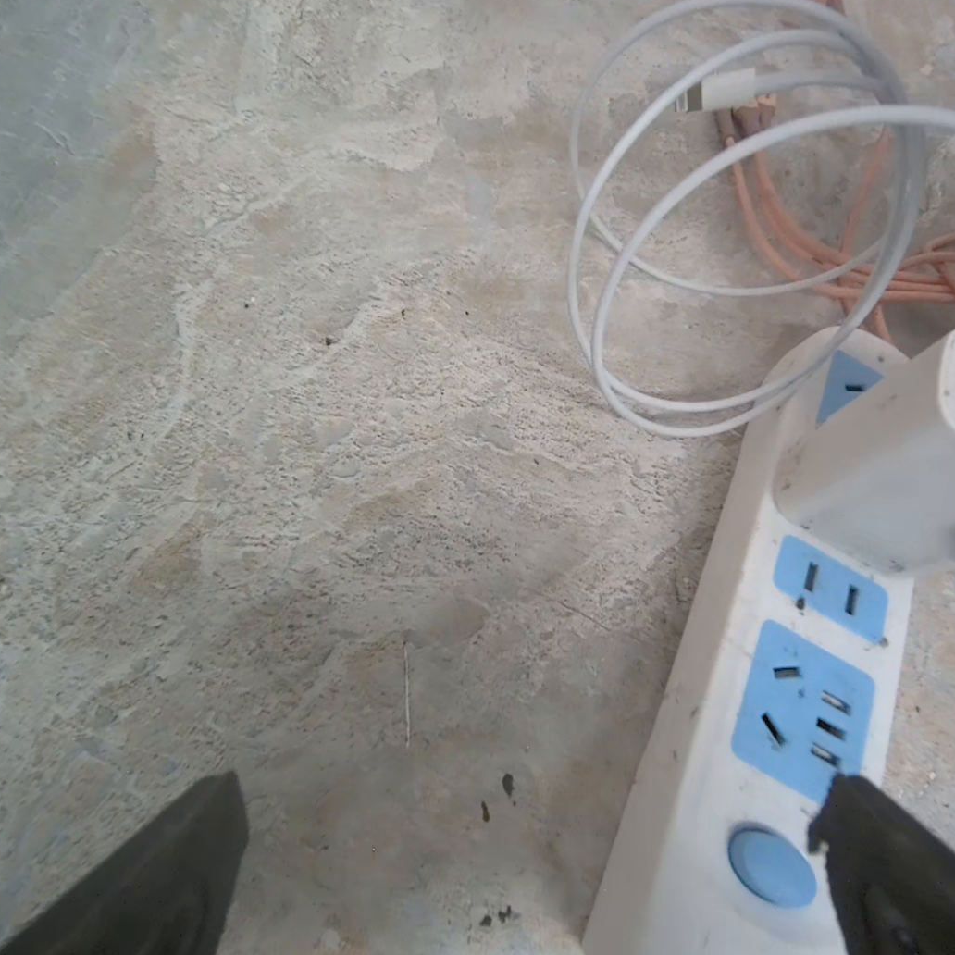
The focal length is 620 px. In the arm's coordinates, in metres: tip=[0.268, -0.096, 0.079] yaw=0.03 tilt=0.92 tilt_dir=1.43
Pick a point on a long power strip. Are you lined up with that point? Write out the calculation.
Long power strip: pixel (788, 663)
Where the gripper would land if it went straight down: (462, 789)
Offset right in the picture ≈ 0.079 m
Offset up in the picture ≈ 0.027 m
Picture right, in the arm's axes = (cos(yaw), sin(yaw)) = (cos(0.03), sin(0.03)) = (1.000, 0.030)
Picture up, in the arm's axes = (-sin(yaw), cos(yaw)) = (-0.030, 1.000)
Move = offset right × picture right + offset up × picture up = 0.079 × (1.000, 0.030) + 0.027 × (-0.030, 1.000) = (0.078, 0.029) m
Target = tip + move = (0.268, -0.096) + (0.078, 0.029) = (0.346, -0.067) m
Length of the move = √(0.078² + 0.029²) = 0.083 m
Lined up (within 0.02 m)? 0.083 ≥ 0.02, so no
